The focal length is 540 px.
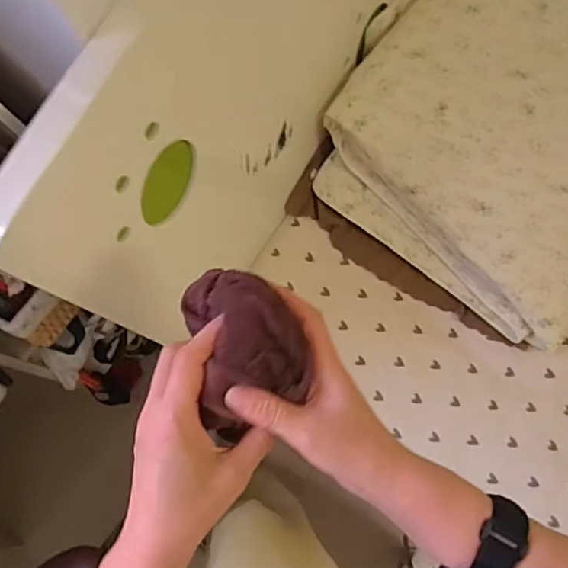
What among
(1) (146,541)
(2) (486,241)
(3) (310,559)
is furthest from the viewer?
(2) (486,241)

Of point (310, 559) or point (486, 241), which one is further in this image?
point (486, 241)

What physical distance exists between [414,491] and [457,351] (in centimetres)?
60.2

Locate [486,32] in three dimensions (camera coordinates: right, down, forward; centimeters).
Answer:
(32.0, -39.4, 85.5)

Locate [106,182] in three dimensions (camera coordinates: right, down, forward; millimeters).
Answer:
(-176, -101, 554)

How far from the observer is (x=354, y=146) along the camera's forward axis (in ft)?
2.823

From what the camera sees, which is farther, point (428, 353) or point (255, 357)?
point (428, 353)

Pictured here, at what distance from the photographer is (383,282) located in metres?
0.918

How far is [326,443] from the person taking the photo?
1.072 feet

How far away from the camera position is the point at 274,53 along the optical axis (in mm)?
723

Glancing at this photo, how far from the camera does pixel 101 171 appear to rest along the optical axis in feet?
1.783

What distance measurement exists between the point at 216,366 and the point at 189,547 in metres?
0.107

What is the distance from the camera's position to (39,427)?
46.76 inches

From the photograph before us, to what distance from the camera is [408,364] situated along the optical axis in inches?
34.21

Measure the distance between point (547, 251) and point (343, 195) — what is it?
335 mm

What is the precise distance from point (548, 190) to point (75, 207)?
673 mm

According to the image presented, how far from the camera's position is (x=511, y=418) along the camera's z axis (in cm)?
84.5

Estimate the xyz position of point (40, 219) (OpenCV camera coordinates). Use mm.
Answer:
(-220, -57, 504)

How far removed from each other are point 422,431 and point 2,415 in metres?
0.851

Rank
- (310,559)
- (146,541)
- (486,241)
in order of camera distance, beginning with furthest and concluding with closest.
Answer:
(486,241) > (310,559) > (146,541)

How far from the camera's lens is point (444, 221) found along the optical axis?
820 millimetres

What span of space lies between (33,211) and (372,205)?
55.5 centimetres

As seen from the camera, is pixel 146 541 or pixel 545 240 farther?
pixel 545 240
